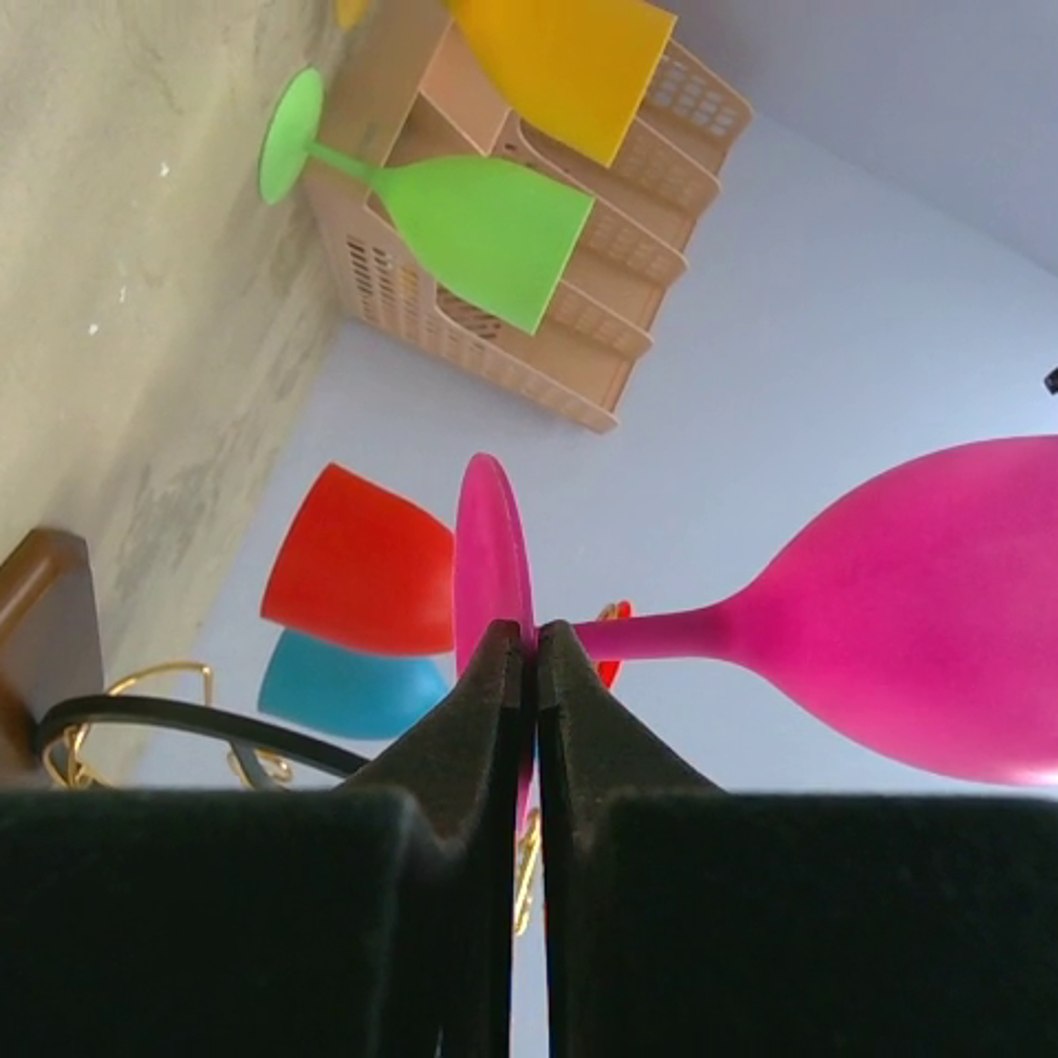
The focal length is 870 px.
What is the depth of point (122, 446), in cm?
43.5
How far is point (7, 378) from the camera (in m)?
0.307
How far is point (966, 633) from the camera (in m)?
0.162
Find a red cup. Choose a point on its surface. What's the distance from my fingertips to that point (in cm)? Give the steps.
Where the fingertips would meet: pixel (530, 632), depth: about 15.0 cm
Red cup: pixel (362, 571), depth: about 40.1 cm
Ahead = object depth - fingertip depth = 40.1 - 15.0 = 25.1 cm
Right of the fingertips: about -7.9 cm
Down from the fingertips: about -0.1 cm
Straight-line distance = sqrt(ahead^2 + right^2 + down^2) = sqrt(25.1^2 + (-7.9)^2 + (-0.1)^2) = 26.3 cm
